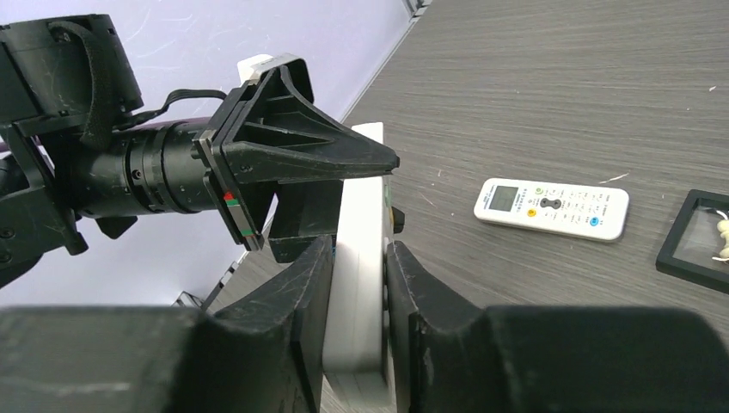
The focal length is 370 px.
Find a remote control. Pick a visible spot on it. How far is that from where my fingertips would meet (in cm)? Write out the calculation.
Where the fingertips would meet: pixel (358, 249), depth: about 14.9 cm
Remote control: pixel (580, 211), depth: about 32.7 cm
Forward = object depth - fingertip depth = 32.7 - 14.9 = 17.8 cm
Right of the fingertips: about 19.3 cm
Down from the fingertips: about -1.4 cm
Distance = sqrt(forward^2 + right^2 + down^2) = sqrt(17.8^2 + 19.3^2 + (-1.4)^2) = 26.3 cm
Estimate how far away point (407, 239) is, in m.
0.441
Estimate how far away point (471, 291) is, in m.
0.366
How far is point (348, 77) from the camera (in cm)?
73.6
